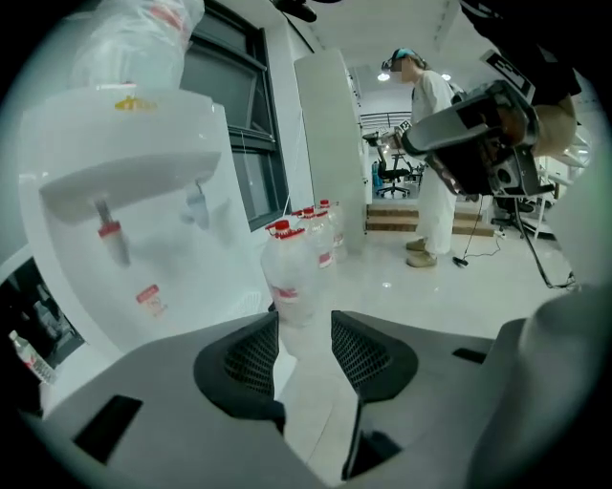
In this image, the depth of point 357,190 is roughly 112.6 centimetres.
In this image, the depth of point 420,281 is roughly 81.2 centimetres.
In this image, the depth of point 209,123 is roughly 16.8 centimetres.
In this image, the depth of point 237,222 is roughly 25.8 centimetres.
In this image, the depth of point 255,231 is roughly 106.7 centimetres.
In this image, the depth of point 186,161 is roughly 15.5 centimetres.
